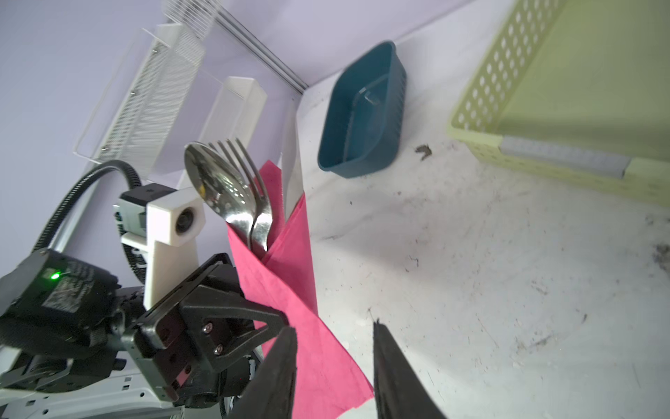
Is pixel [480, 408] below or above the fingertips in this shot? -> Below.
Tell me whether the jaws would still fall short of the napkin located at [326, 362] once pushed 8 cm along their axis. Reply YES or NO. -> NO.
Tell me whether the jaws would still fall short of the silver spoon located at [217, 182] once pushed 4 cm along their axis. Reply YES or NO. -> YES.
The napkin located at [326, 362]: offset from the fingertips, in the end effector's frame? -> 0.1 cm left, 7.5 cm down, 3.6 cm forward.
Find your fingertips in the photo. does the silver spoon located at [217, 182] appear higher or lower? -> Higher.
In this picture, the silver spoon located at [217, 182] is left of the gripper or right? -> Left.
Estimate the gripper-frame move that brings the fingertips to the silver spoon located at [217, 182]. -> 7.2 cm left, 3.0 cm up, 8.2 cm forward.
